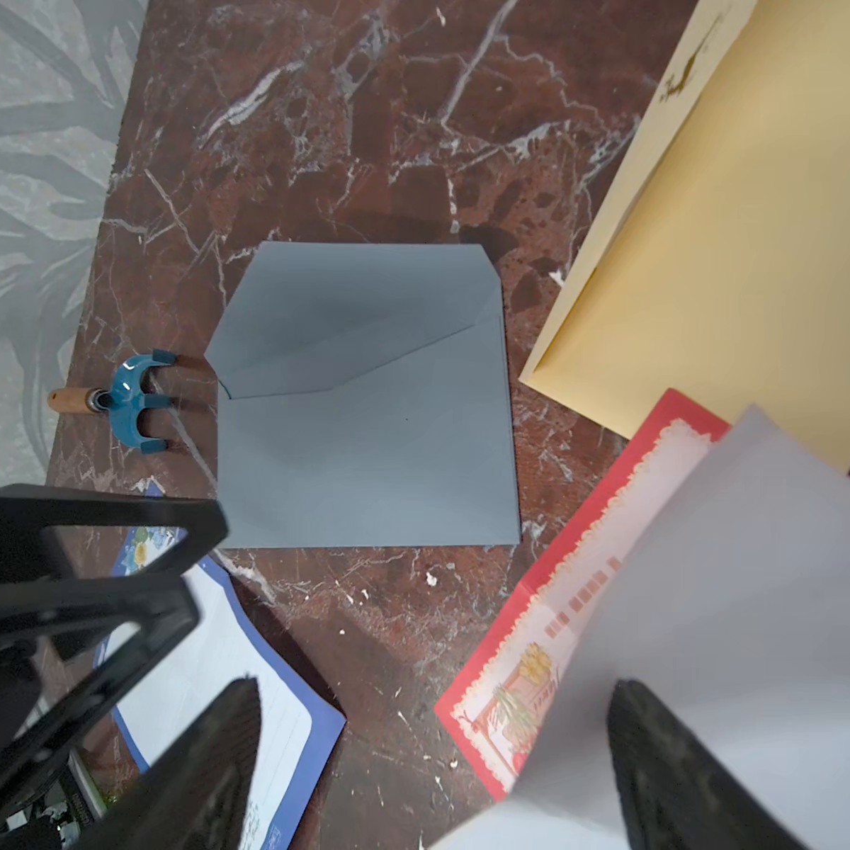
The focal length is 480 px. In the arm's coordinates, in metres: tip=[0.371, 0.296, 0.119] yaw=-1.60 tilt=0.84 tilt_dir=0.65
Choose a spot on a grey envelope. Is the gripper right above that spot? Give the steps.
Grey envelope: pixel (370, 441)
Where the gripper would land: (594, 609)
Gap right in the image ~ -0.112 m
Gap up in the image ~ 0.068 m
Image right, in the arm's axes = (cos(yaw), sin(yaw)) = (cos(-1.60), sin(-1.60)) = (-0.029, -1.000)
Image up, in the arm's axes = (-sin(yaw), cos(yaw)) = (1.000, -0.029)
Move = gap right * image right + gap up * image up = -0.112 * (-0.029, -1.000) + 0.068 * (1.000, -0.029) = (0.071, 0.110) m
Goal = tip + move = (0.371, 0.296) + (0.071, 0.110) = (0.442, 0.406) m
Length of the move = sqrt(0.071**2 + 0.110**2) = 0.131 m
Lined up (within 0.02 m)? 0.131 >= 0.02, so no
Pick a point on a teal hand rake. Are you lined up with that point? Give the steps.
Teal hand rake: pixel (134, 401)
Where the gripper would land: (594, 609)
Gap right in the image ~ -0.362 m
Gap up in the image ~ 0.114 m
Image right, in the arm's axes = (cos(yaw), sin(yaw)) = (cos(-1.60), sin(-1.60)) = (-0.029, -1.000)
Image up, in the arm's axes = (-sin(yaw), cos(yaw)) = (1.000, -0.029)
Move = gap right * image right + gap up * image up = -0.362 * (-0.029, -1.000) + 0.114 * (1.000, -0.029) = (0.124, 0.359) m
Goal = tip + move = (0.371, 0.296) + (0.124, 0.359) = (0.495, 0.655) m
Length of the move = sqrt(0.124**2 + 0.359**2) = 0.380 m
Lined up (within 0.02 m)? 0.380 >= 0.02, so no
